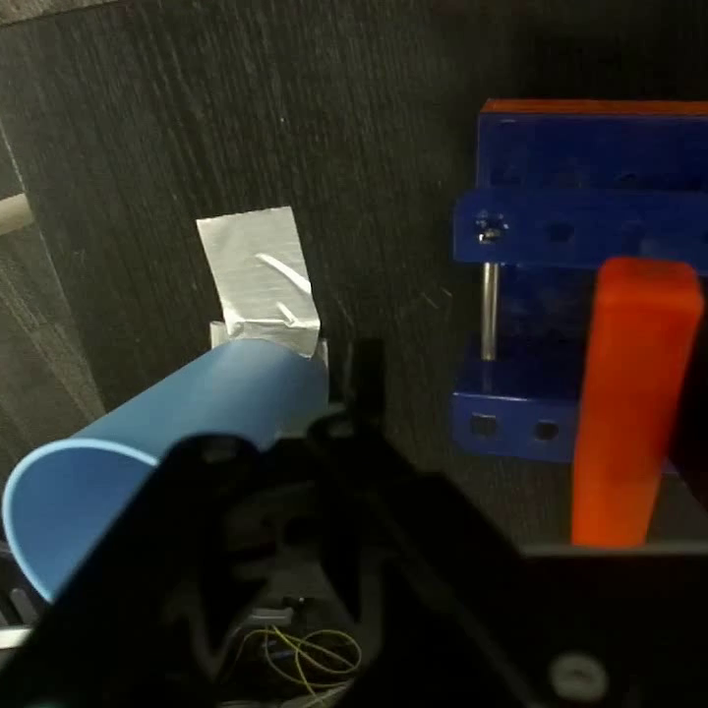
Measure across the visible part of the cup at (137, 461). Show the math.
Physical size ~ 13.8 cm
Opposite edges: (10, 548), (300, 352)
Apparent size = sqrt((300 - 10)**2 + (548 - 352)**2) = 350 px
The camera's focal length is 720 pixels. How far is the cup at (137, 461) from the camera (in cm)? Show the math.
Depth = focal length * physical size / apparent size = 720 * 13.8 / 350 = 28.4 cm
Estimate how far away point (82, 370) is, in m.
1.681
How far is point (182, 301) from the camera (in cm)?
35.6
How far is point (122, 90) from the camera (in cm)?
31.4
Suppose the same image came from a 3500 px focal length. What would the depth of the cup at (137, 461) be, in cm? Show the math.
Depth = focal length * physical size / apparent size = 3500 * 13.8 / 350 = 138.0 cm
